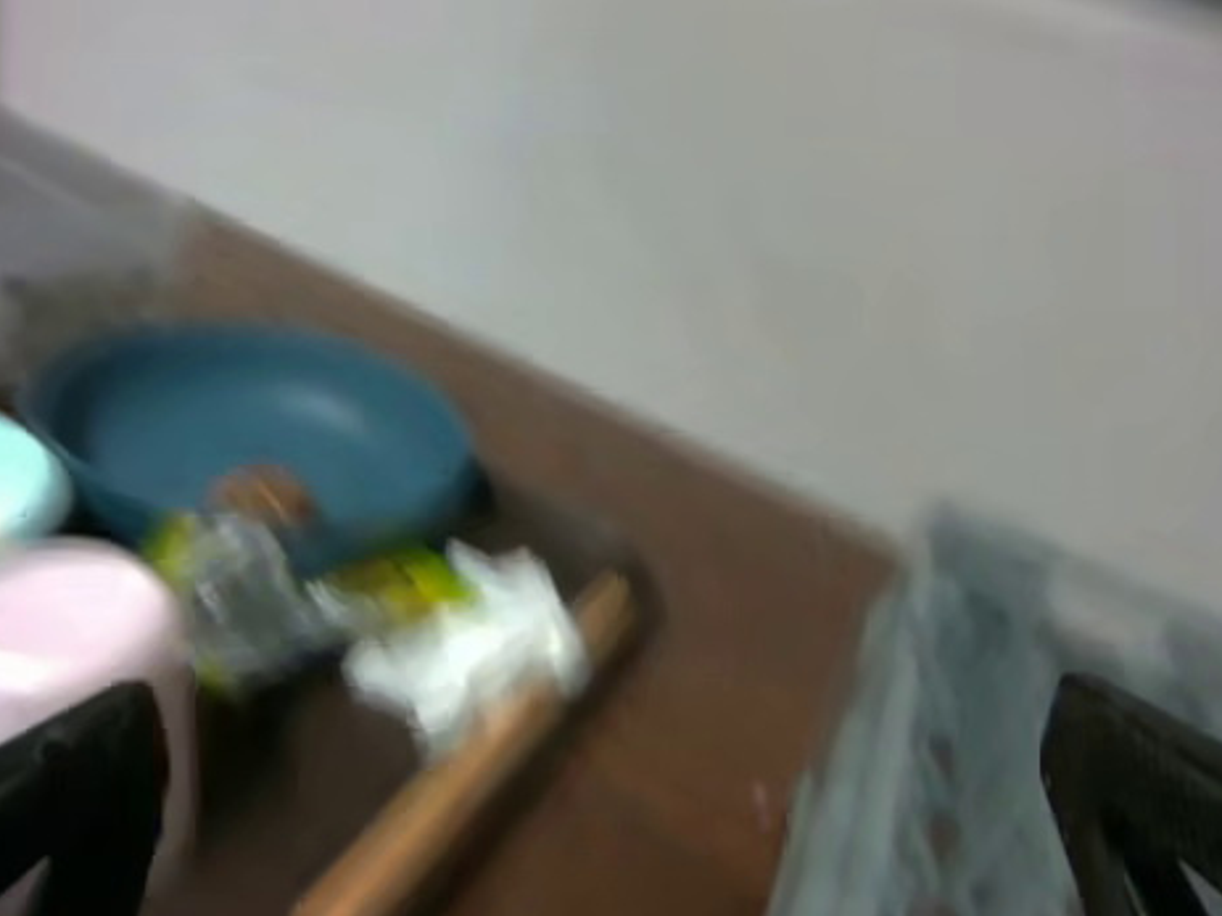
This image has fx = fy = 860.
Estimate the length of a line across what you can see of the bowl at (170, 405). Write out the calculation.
Real size: about 19.9 cm
Edges: (19, 403), (472, 479)
Size in pixels = sqrt((472 - 19)^2 + (479 - 403)^2) = 459 px
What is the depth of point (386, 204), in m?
0.72
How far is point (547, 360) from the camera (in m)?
0.69
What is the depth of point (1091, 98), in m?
0.50
